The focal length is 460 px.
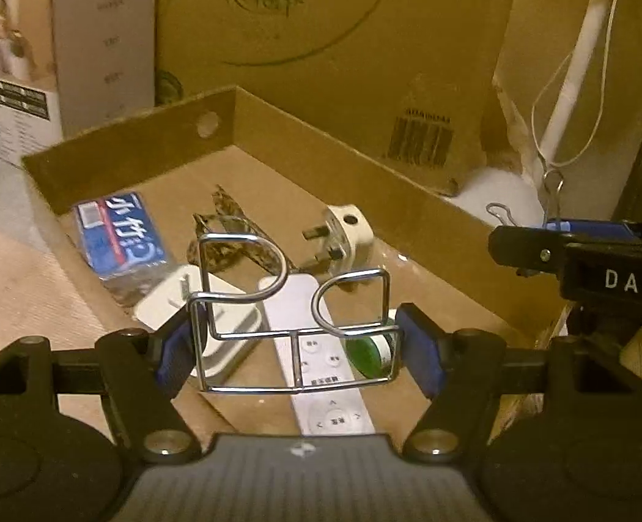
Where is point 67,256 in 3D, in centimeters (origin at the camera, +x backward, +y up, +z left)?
(-24.6, -0.1, 15.2)

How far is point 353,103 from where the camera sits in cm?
38.3

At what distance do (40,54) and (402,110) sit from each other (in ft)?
1.00

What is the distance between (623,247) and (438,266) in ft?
0.70

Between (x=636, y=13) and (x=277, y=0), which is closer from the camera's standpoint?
(x=277, y=0)

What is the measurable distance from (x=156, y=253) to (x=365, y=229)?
0.13 m

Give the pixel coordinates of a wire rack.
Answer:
[293, 331]

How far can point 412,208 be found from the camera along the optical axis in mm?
327

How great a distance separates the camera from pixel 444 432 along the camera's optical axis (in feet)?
0.22

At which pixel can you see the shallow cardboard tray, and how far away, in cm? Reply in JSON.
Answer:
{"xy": [142, 136], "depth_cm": 34.0}

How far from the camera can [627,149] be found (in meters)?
0.78

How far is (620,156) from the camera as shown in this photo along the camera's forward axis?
0.80 meters

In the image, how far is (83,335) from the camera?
0.25 meters

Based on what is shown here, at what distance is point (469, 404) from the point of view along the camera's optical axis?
74 mm

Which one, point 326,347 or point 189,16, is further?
point 189,16

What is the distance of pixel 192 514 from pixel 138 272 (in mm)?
233

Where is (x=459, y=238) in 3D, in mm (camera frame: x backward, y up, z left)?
(-311, 14, -97)

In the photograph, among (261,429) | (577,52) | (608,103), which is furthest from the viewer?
(608,103)

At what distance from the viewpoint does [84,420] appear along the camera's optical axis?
20.7 centimetres
